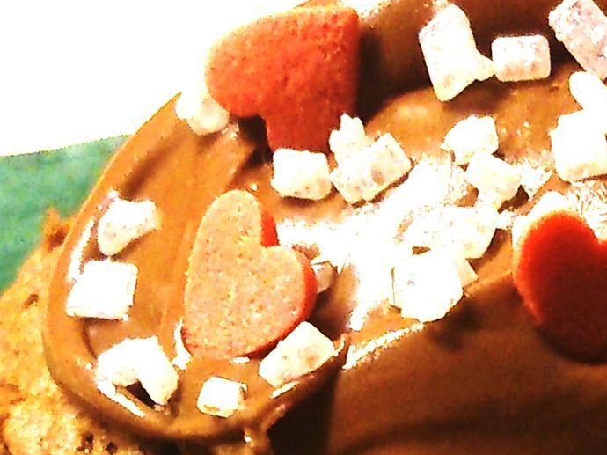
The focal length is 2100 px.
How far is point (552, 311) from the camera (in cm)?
12.9
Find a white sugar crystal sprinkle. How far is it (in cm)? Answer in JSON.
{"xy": [452, 53], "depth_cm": 13.5}
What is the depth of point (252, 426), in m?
0.130
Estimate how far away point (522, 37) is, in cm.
13.7
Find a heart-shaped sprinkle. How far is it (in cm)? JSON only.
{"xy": [598, 279], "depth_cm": 12.8}
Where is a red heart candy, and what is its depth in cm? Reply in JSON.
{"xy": [241, 282], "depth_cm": 13.2}
